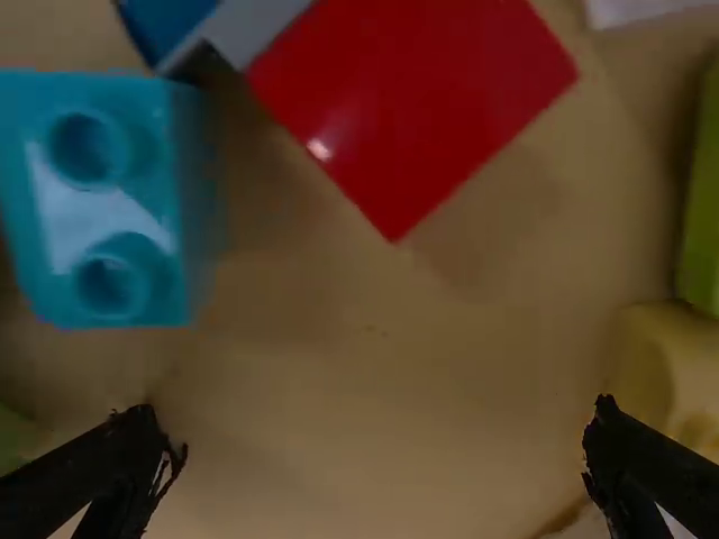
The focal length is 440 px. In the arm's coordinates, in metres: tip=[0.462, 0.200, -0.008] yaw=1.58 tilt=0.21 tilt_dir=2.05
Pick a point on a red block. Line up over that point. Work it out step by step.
Red block: pixel (416, 97)
Going straight down, the gripper lands at: (363, 405)
Offset right in the picture ≈ 0.003 m
Offset up in the picture ≈ 0.067 m
Picture right, in the arm's axes = (cos(yaw), sin(yaw)) = (cos(1.58), sin(1.58)) = (-0.009, 1.000)
Picture up, in the arm's axes = (-sin(yaw), cos(yaw)) = (-1.000, -0.009)
Move = offset right · picture right + offset up · picture up = 0.003 · (-0.009, 1.000) + 0.067 · (-1.000, -0.009) = (-0.067, 0.002) m
Goal = tip + move = (0.462, 0.200) + (-0.067, 0.002) = (0.395, 0.202) m
Distance to move = √((-0.067)² + 0.002²) = 0.067 m
Already lined up (within 0.02 m)? 0.067 ≥ 0.02, so no
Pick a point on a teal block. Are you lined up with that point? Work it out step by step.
Teal block: pixel (107, 202)
Going straight down, the gripper lands at: (363, 405)
Offset right in the picture ≈ -0.037 m
Offset up in the picture ≈ 0.054 m
Picture right, in the arm's axes = (cos(yaw), sin(yaw)) = (cos(1.58), sin(1.58)) = (-0.009, 1.000)
Picture up, in the arm's axes = (-sin(yaw), cos(yaw)) = (-1.000, -0.009)
Move = offset right · picture right + offset up · picture up = -0.037 · (-0.009, 1.000) + 0.054 · (-1.000, -0.009) = (-0.054, -0.037) m
Goal = tip + move = (0.462, 0.200) + (-0.054, -0.037) = (0.408, 0.163) m
Distance to move = √((-0.054)² + (-0.037)²) = 0.065 m
Lined up (within 0.02 m)? 0.065 ≥ 0.02, so no
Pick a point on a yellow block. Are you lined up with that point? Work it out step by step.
Yellow block: pixel (664, 376)
Going straight down, the gripper lands at: (363, 405)
Offset right in the picture ≈ 0.066 m
Offset up in the picture ≈ 0.009 m
Picture right, in the arm's axes = (cos(yaw), sin(yaw)) = (cos(1.58), sin(1.58)) = (-0.009, 1.000)
Picture up, in the arm's axes = (-sin(yaw), cos(yaw)) = (-1.000, -0.009)
Move = offset right · picture right + offset up · picture up = 0.066 · (-0.009, 1.000) + 0.009 · (-1.000, -0.009) = (-0.010, 0.066) m
Goal = tip + move = (0.462, 0.200) + (-0.010, 0.066) = (0.452, 0.266) m
Distance to move = √((-0.010)² + 0.066²) = 0.067 m
Lined up (within 0.02 m)? 0.067 ≥ 0.02, so no
